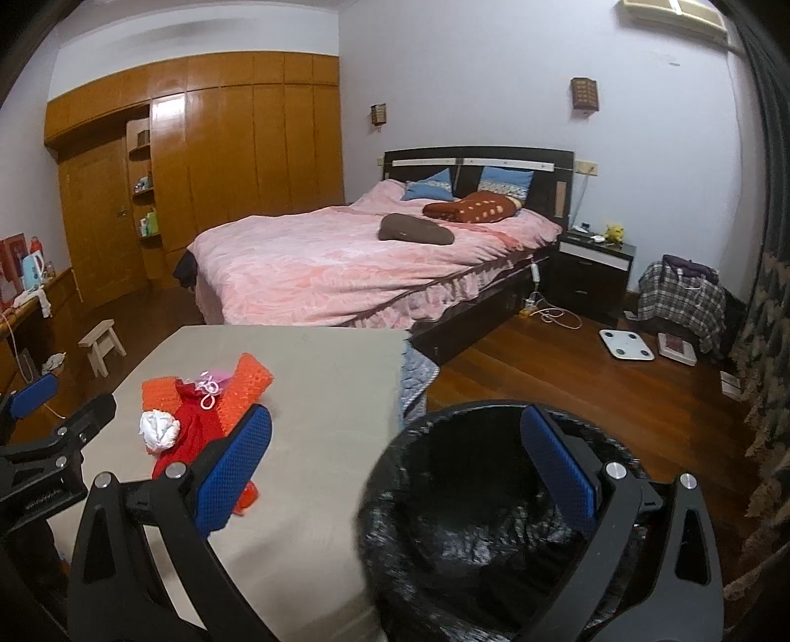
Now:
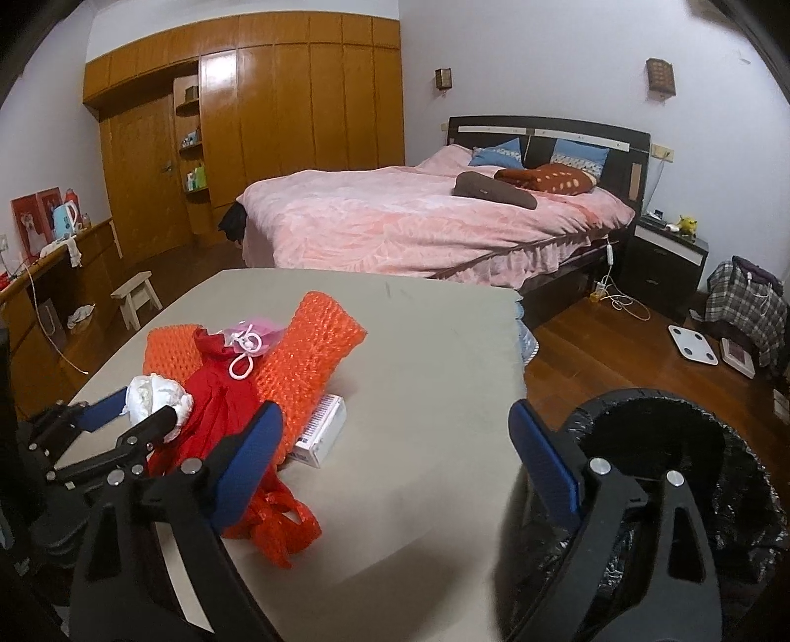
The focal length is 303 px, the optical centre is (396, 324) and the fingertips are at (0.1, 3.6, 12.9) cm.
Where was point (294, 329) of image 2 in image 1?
[236, 377]
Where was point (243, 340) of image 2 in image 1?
[207, 386]
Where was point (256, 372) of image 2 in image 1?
[217, 404]
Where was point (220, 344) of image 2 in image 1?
[193, 389]
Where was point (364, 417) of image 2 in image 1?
[285, 430]
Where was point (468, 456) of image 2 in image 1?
[350, 453]
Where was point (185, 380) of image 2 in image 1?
[174, 412]
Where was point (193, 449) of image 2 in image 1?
[181, 456]
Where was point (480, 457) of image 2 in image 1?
[357, 453]
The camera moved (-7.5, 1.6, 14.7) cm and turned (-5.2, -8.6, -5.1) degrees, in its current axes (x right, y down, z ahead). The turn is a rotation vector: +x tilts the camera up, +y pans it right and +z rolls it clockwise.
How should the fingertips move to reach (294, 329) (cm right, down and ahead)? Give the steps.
Same point in image 1: (236, 377)
Lens distortion: too large to triangulate
Depth by eye ≈ 23.1 cm
Right of the camera ≈ -8.1 cm
Down from the camera ≈ 0.4 cm
Offset = (right, down, depth) - fingertips = (-8.1, 0.4, 23.1) - (0.1, 3.6, 12.9) = (-8.2, -3.2, 10.2) cm
If I closed now, would that point be between the fingertips? no
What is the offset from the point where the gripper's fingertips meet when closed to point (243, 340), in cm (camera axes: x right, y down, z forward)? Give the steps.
Same point in image 1: (207, 386)
Lens distortion: too large to triangulate
Depth by eye ≈ 21.5 cm
Right of the camera ≈ -11.9 cm
Down from the camera ≈ 1.3 cm
Offset = (right, down, depth) - fingertips = (-11.9, 1.3, 21.5) - (0.1, 3.6, 12.9) = (-12.0, -2.3, 8.6) cm
If I closed now, would that point be between the fingertips? no
